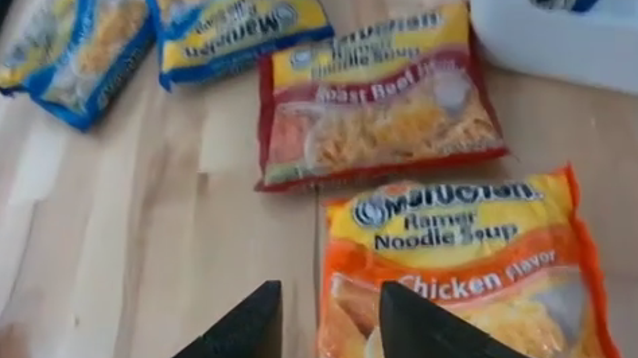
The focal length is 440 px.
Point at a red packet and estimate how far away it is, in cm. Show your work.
Position in the image: (376, 100)
Edge pixels: (258, 133), (482, 77)
Apparent size = √((482 - 258)² + (133 - 77)²) = 231 px
Real size ≈ 13.8 cm
Distance = focal length · real size / apparent size = 440 · 13.8 / 231 = 26.3 cm
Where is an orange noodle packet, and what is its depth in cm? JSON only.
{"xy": [470, 287], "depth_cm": 19.6}
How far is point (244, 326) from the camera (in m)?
0.079
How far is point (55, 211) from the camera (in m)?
0.334
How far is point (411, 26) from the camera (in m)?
0.266
